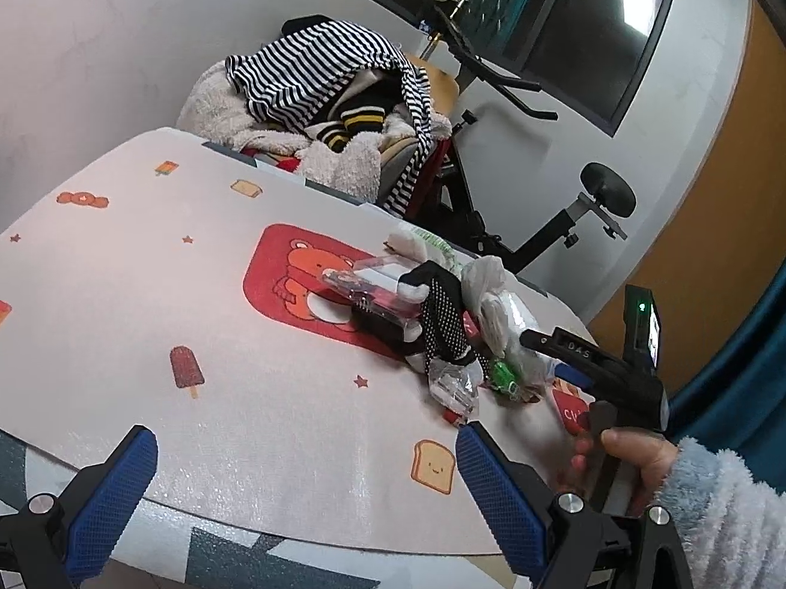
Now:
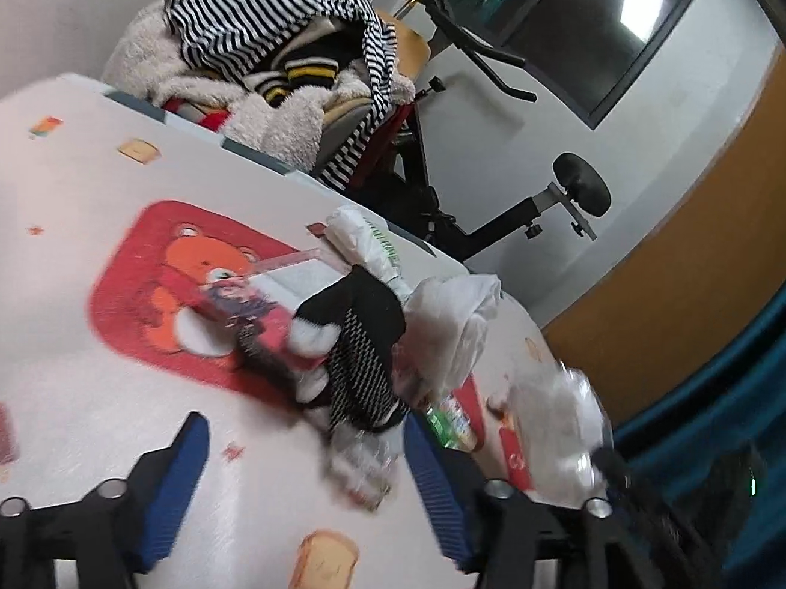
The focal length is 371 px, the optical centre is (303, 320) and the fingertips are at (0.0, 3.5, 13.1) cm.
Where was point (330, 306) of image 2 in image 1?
[419, 277]
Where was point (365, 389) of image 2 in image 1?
[447, 333]
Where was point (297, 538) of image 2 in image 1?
[411, 442]
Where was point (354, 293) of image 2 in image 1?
[433, 269]
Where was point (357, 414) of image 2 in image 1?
[444, 354]
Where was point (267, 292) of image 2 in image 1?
[369, 279]
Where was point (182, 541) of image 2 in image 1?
[333, 438]
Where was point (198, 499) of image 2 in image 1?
[340, 411]
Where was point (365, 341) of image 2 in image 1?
[445, 298]
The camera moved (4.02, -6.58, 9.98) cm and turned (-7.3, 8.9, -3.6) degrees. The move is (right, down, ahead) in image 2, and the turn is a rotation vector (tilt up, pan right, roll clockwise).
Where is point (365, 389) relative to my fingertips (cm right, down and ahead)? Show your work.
In image 1: (447, 333)
Lens distortion: small
Corrected for the turn = (447, 333) rotated by (7.3, -8.9, 3.6) degrees = (385, 293)
Parallax in y = 293 - 389 = -96 px
Pixels from centre = 293 - 320 = -27 px
Depth = (focal length × move down - pixels from centre × move ahead) / parallax = (371 × (-6.58) - (-27) × 9.98) / (-96) = (-2441.18 - (-269.46)) / (-96) = -2171.72 / (-96) = 22.6 cm
Right of the camera = (x - centre x) × depth / focal length = (365 - 303) × 22.6 / 371 = 3.8 cm
Down from the camera = (y - centre y) × depth / focal length = (389 - 320) × 22.6 / 371 = 4.2 cm
Offset = (right, down, depth) - fingertips = (3.8, 4.2, 22.6) - (0.0, 3.5, 13.1) = (3.8, 0.7, 9.5) cm
Between the fingers? no
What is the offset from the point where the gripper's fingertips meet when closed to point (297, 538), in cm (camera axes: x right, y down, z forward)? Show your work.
In image 1: (411, 442)
Lens distortion: too large to triangulate
Estimated depth ≈ 19.5 cm
Right of the camera ≈ -0.4 cm
Down from the camera ≈ 13.1 cm
Offset = (right, down, depth) - fingertips = (-0.4, 13.1, 19.5) - (0.0, 3.5, 13.1) = (-0.4, 9.6, 6.4) cm
Between the fingers? no
